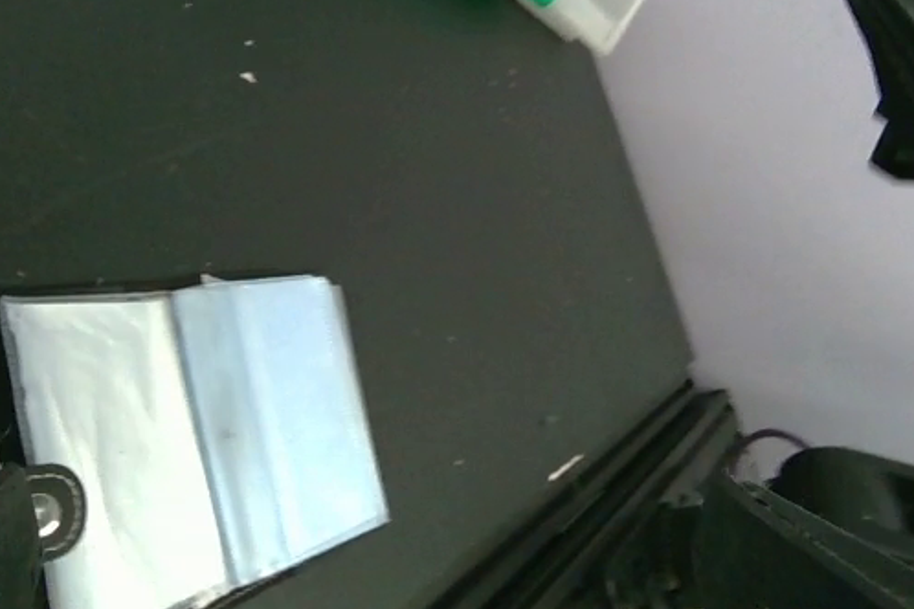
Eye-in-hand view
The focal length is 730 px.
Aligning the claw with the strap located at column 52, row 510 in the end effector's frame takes 7 cm left and 5 cm down.
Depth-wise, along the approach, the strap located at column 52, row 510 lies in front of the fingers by 5 cm.
